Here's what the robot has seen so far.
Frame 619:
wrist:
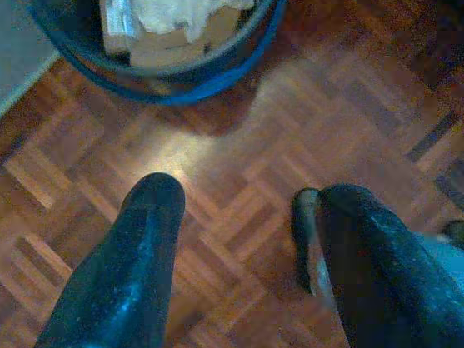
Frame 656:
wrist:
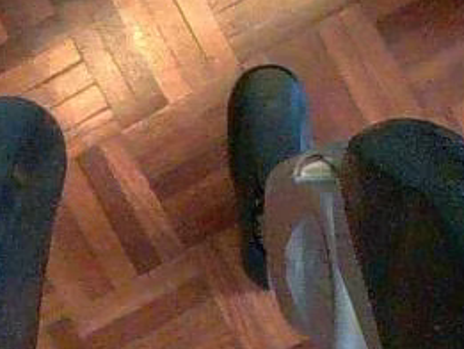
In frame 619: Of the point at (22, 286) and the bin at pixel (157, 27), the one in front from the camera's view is the bin at pixel (157, 27).
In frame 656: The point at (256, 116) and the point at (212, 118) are 50 mm apart.
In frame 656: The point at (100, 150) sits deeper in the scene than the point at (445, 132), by 549 mm.
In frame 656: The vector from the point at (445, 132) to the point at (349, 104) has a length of 573 mm.
